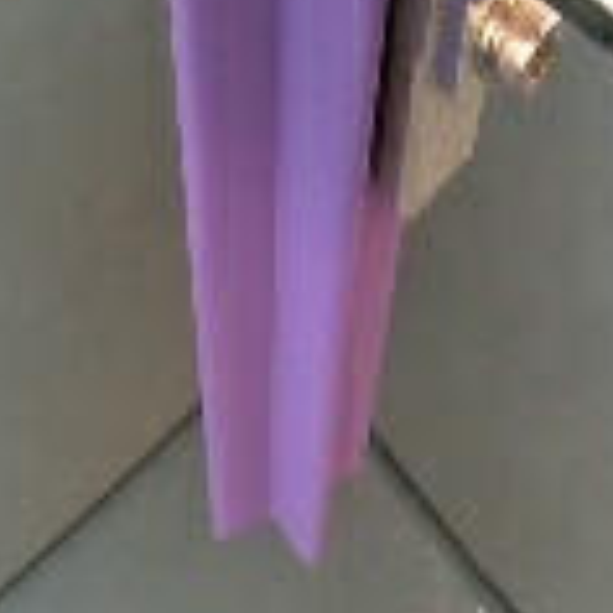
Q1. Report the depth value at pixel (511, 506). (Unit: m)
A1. 0.423 metres.

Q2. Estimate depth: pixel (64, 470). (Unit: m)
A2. 0.434 metres.

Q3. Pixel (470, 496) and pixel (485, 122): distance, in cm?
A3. 15.0 centimetres.

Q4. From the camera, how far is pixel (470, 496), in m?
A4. 0.435 metres.

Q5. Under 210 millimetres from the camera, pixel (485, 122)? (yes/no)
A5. No.

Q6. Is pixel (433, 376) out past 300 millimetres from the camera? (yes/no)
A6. Yes.

